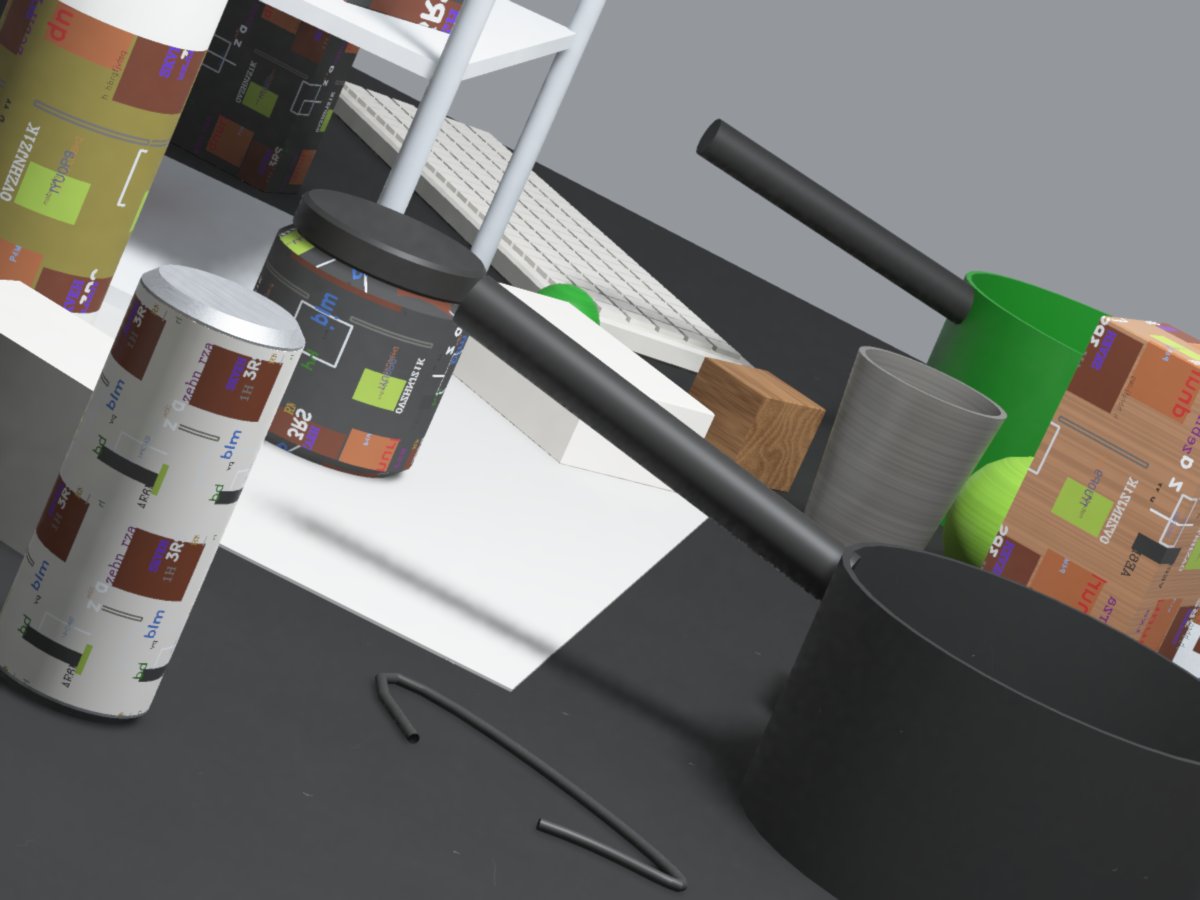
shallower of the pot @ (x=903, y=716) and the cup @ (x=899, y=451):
the pot
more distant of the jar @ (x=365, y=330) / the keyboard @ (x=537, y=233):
the keyboard
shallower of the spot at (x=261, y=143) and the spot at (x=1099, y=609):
the spot at (x=1099, y=609)
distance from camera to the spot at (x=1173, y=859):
1.24 meters
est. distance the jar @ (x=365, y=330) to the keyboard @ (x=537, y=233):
0.64 meters
